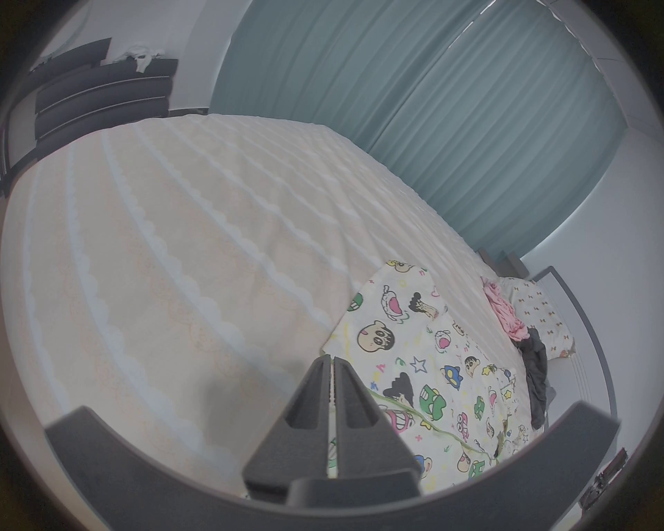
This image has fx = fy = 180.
1. From where this photo was taken, how far away is the point at (x=230, y=332)? (Unit: centimetres) Just the number.
13.0
2. In this picture, how far from the camera is the point at (x=326, y=159)? (Unit: centimetres) Just the number.
51.0
3. Along the viewing direction, how far away is the point at (x=405, y=113)? (Unit: centimetres) Just the number.
93.3
4. how far is the point at (x=460, y=234) from the point at (x=405, y=113) in real life
(Unit: centimetres) Just the number.
104.1
5. The point at (x=445, y=169) is how far from the camera? (Unit: centimetres) Just the number.
106.9
6. I need to know if the point at (x=460, y=234) is closer than 300 centimeters to the camera.
yes
7. depth of the point at (x=379, y=102)
(Unit: centimetres) Just the number.
93.2
8. Tell me how far it is between the point at (x=379, y=102) and the point at (x=445, y=169). (Unit: centimetres) Just the number.
66.4
